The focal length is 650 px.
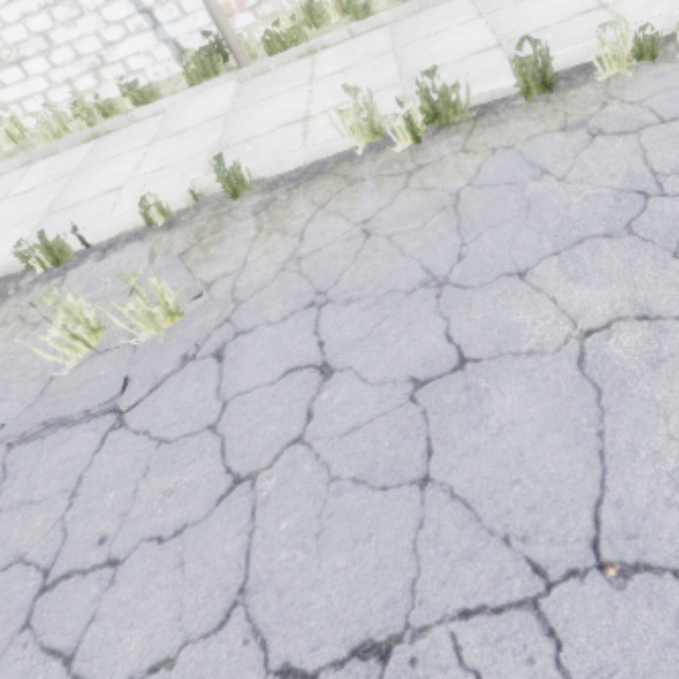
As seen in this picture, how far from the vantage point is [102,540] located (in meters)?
3.32

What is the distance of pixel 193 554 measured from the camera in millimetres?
3025

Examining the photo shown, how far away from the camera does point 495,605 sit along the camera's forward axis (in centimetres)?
230

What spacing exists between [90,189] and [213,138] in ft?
4.75

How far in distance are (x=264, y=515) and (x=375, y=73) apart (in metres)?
4.88

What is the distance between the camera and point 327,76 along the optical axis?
6871mm

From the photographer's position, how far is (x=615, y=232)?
3286 millimetres

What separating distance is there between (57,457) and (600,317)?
3021 millimetres

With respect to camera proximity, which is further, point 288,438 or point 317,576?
point 288,438

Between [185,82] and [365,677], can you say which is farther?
[185,82]

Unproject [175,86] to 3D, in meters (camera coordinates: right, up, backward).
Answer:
(-2.29, 3.60, -8.99)

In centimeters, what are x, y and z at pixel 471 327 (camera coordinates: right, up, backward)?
(68, 8, -325)

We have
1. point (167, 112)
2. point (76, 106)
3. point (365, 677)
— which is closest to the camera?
point (365, 677)

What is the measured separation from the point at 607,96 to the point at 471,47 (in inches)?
81.1

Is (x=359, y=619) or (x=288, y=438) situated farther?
(x=288, y=438)

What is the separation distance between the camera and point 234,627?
2697mm

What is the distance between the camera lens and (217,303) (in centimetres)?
436

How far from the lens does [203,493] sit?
10.7ft

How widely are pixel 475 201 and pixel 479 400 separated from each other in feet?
5.27

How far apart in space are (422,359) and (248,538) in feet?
3.64

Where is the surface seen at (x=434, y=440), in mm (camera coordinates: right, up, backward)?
(425, -419, -2875)

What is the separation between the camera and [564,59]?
15.6 feet

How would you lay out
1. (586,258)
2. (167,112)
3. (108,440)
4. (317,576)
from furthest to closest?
1. (167,112)
2. (108,440)
3. (586,258)
4. (317,576)
